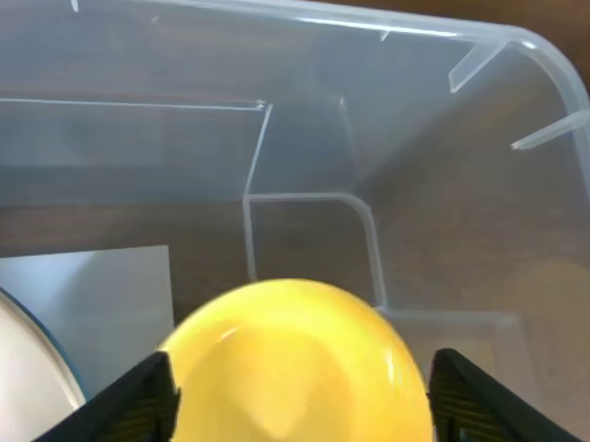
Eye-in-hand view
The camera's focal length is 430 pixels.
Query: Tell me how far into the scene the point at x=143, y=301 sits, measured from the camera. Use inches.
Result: 8.2in
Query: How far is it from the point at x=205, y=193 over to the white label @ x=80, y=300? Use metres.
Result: 0.077m
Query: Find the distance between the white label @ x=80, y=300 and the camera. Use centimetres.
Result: 20.1cm
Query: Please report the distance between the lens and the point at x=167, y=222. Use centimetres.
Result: 22.1cm
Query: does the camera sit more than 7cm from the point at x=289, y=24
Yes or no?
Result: yes
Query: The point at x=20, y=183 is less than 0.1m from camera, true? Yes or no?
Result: no
